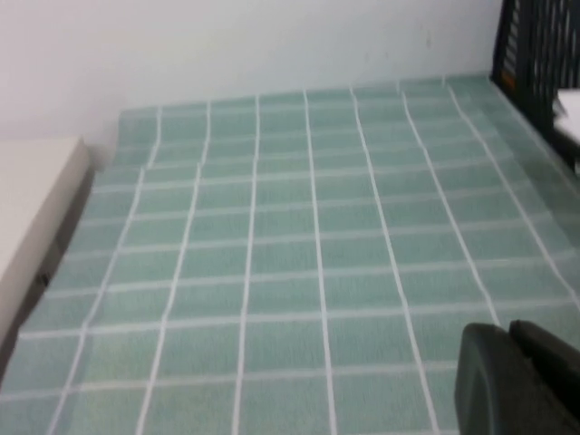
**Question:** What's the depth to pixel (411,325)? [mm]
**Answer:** About 325 mm

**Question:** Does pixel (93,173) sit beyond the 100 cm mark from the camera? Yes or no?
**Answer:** No

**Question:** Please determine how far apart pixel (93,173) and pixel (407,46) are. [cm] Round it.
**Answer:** About 35 cm

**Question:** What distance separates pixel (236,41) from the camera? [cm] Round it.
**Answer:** About 54 cm

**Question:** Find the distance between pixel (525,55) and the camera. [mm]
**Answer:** About 516 mm

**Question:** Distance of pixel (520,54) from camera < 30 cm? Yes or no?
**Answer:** No

